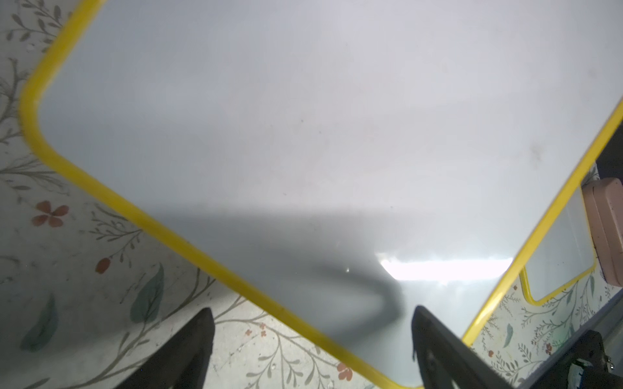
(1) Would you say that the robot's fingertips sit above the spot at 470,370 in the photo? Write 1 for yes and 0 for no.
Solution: 1.
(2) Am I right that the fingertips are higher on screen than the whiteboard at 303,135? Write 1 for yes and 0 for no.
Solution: 0.
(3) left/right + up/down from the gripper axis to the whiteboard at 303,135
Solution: The gripper should go 0.3 centimeters left and 6.7 centimeters up.
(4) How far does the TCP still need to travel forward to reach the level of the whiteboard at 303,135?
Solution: It's 3.1 centimeters.
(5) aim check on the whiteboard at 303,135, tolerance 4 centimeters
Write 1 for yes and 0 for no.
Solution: 0
